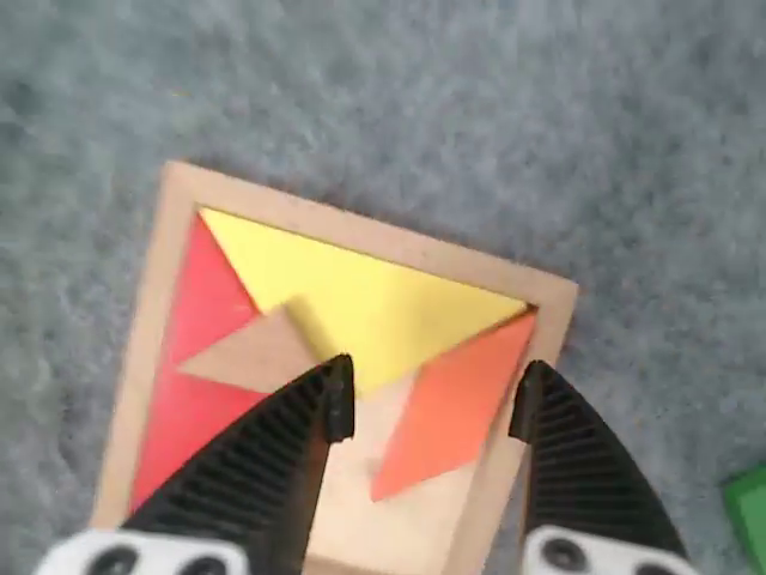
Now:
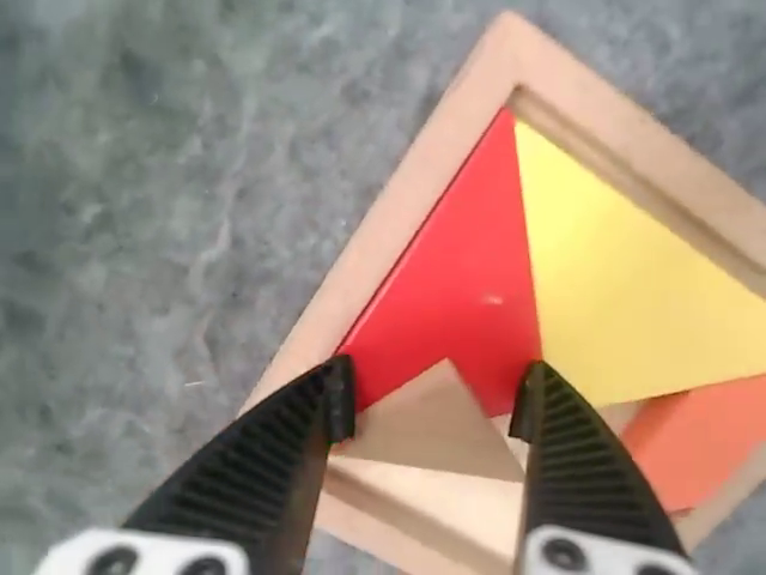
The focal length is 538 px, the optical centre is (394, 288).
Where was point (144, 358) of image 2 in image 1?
[20, 479]
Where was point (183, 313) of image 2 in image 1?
[36, 437]
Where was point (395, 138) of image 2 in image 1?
[142, 265]
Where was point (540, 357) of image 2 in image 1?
hidden
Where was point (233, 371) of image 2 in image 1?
[88, 471]
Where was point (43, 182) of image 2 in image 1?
out of view
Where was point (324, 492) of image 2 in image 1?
hidden
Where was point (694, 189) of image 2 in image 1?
[358, 235]
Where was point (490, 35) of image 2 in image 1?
[166, 181]
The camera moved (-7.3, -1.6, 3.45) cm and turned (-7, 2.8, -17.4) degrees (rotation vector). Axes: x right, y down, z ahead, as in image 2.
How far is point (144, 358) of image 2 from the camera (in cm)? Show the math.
Same point in image 1: (20, 479)
Lens distortion: small
Corrected for the turn = (20, 479) rotated by (7, -2.8, 17.4) degrees = (-42, 290)
Shift in x = -42 - 144 = -186 px
Pixels from centre = -42 - 394 = -436 px
Depth = (focal length * move right - pixels from centre * move ahead) / shift = (538 * (-7.3) - (-436) * 3.45) / (-186) = (-3927.4 - (-1504.2)) / (-186) = -2423.2 / (-186) = 13.0 cm
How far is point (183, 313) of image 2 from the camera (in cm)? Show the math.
Same point in image 1: (36, 437)
Lens distortion: small
Corrected for the turn = (36, 437) rotated by (7, -2.8, 17.4) degrees = (-17, 254)
Shift in x = -17 - 183 = -200 px
Pixels from centre = -17 - 394 = -411 px
Depth = (focal length * move right - pixels from centre * move ahead) / shift = (538 * (-7.3) - (-411) * 3.45) / (-200) = (-3927.4 - (-1417.95)) / (-200) = -2509.45 / (-200) = 12.5 cm
